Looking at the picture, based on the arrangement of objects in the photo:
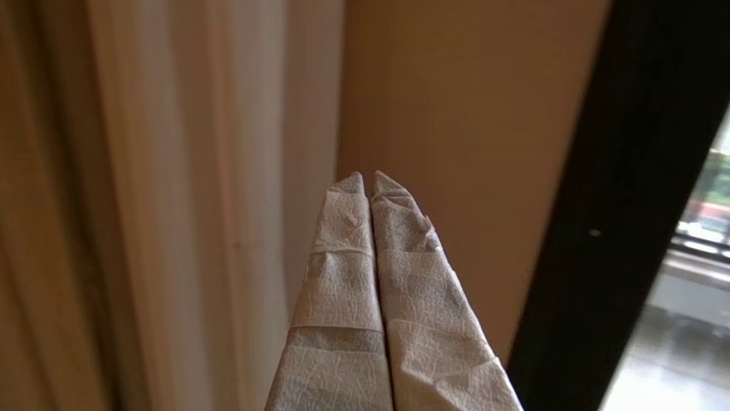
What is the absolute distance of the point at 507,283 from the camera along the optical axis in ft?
1.584

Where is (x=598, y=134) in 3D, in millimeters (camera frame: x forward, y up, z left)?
(524, 65, -215)

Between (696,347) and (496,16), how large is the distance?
1881mm

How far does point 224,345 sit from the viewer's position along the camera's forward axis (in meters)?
0.470

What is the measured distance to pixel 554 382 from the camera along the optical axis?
0.668m

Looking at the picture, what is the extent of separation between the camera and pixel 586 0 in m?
0.384

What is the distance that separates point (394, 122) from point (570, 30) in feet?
0.477

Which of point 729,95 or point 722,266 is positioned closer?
point 729,95

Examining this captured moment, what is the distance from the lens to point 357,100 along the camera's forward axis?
467 mm

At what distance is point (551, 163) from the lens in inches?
17.06

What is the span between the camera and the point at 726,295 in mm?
1841

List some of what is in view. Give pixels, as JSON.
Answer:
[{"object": "pleated curtains", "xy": [39, 209]}]

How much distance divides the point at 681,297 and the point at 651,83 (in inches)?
66.07

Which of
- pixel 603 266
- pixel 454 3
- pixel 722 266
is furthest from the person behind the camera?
pixel 722 266

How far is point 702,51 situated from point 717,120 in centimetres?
6.4

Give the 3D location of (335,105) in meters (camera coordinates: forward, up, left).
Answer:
(0.469, 0.084, 0.025)

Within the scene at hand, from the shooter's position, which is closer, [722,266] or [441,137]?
[441,137]

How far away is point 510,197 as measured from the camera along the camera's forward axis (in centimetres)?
45.0
